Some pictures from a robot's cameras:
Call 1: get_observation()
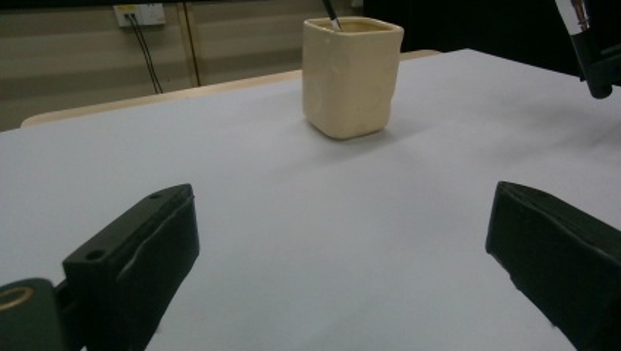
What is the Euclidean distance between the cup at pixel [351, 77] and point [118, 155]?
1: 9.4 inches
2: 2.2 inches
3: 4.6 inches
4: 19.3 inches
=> 1
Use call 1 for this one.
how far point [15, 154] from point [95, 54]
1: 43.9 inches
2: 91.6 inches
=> 1
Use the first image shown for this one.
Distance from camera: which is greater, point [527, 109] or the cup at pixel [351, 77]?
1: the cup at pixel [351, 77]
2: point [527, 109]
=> 2
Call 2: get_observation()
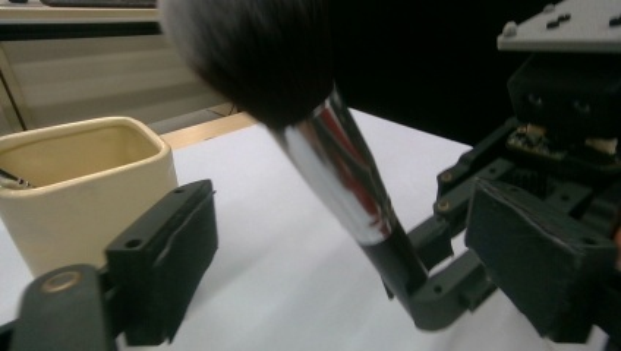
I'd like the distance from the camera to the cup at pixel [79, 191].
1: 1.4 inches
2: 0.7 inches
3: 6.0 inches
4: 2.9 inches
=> 3
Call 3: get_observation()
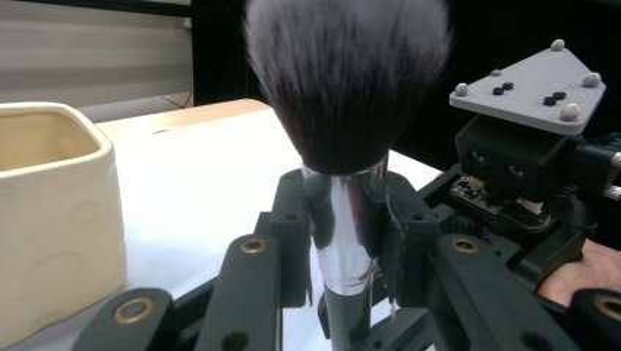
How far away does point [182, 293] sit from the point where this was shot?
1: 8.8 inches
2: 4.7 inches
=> 1
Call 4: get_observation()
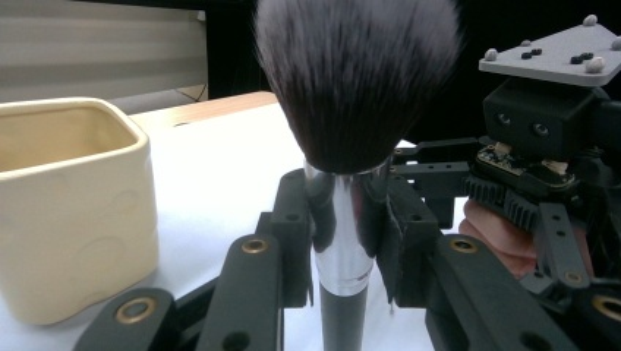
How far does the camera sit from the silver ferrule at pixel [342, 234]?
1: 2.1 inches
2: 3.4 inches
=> 2
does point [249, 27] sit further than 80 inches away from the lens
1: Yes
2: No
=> 2
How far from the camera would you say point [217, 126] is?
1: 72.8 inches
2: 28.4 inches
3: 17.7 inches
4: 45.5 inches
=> 3
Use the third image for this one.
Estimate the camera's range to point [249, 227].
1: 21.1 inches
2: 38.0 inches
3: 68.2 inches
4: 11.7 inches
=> 4
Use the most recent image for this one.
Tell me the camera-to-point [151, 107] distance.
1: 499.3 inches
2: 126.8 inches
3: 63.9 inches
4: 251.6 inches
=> 3
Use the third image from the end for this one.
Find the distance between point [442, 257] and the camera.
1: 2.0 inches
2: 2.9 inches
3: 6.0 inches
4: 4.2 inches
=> 3
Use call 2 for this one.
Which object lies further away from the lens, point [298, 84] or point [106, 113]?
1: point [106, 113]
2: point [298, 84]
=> 1
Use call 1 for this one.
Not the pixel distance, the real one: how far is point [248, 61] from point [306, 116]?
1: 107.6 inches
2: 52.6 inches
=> 2
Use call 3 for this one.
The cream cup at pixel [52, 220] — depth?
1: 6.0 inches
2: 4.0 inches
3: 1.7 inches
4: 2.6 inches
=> 1
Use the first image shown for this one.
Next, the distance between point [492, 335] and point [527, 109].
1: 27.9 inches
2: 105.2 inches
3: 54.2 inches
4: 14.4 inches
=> 4
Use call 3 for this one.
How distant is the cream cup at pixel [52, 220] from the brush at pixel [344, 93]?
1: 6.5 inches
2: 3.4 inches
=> 1
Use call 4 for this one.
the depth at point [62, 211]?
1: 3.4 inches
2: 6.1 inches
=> 2
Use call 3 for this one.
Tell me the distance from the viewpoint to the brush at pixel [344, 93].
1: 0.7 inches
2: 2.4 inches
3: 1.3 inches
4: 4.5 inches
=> 2
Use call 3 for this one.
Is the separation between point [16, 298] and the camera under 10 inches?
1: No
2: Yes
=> 2
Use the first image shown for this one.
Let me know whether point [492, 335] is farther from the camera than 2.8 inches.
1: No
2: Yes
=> 2
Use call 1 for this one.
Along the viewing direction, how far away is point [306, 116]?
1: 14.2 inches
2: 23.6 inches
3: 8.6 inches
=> 1
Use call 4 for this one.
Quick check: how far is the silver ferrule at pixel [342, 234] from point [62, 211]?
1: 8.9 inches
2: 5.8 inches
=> 2
